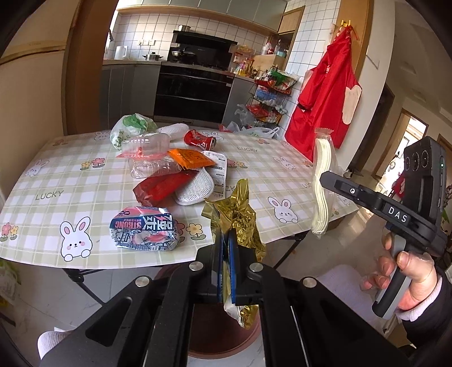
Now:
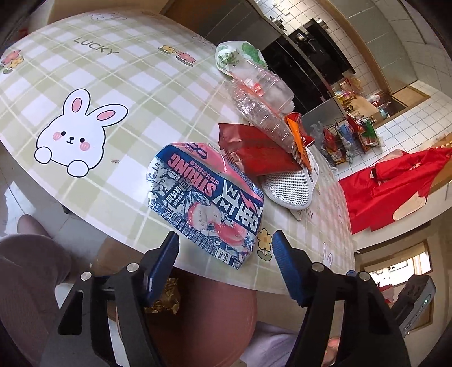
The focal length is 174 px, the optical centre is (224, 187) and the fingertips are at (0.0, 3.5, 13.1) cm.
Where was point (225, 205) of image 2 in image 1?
[149, 227]
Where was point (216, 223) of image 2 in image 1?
[148, 237]
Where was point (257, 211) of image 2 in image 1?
[168, 218]
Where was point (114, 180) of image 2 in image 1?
[101, 248]
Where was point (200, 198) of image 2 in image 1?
[135, 231]
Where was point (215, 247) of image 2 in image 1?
[150, 246]
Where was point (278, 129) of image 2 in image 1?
[160, 167]
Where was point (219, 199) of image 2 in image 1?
[145, 226]
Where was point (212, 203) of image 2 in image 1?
[143, 230]
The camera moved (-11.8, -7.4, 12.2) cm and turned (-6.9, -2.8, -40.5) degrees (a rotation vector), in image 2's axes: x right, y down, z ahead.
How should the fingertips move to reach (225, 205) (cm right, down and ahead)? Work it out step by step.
In image 1: (149, 227)
Lens distortion: too large to triangulate
Depth by eye ≈ 15.6 cm
Right of the camera = (x - centre x) · depth / focal length = (225 - 224) · 15.6 / 174 = 0.1 cm
Down from the camera = (y - centre y) · depth / focal length = (205 - 187) · 15.6 / 174 = 1.6 cm
Offset = (right, down, depth) - fingertips = (0.1, 1.6, 15.6) - (0.0, 3.5, 13.1) = (0.1, -1.9, 2.5) cm
Between the fingers? no
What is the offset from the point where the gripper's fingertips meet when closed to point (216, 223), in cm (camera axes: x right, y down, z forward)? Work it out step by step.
In image 1: (148, 237)
Lens distortion: too large to triangulate
Depth by eye ≈ 14.1 cm
Right of the camera = (x - centre x) · depth / focal length = (216 - 224) · 14.1 / 174 = -0.6 cm
Down from the camera = (y - centre y) · depth / focal length = (223 - 187) · 14.1 / 174 = 2.9 cm
Offset = (right, down, depth) - fingertips = (-0.6, 2.9, 14.1) - (0.0, 3.5, 13.1) = (-0.6, -0.6, 1.0) cm
Between the fingers? maybe
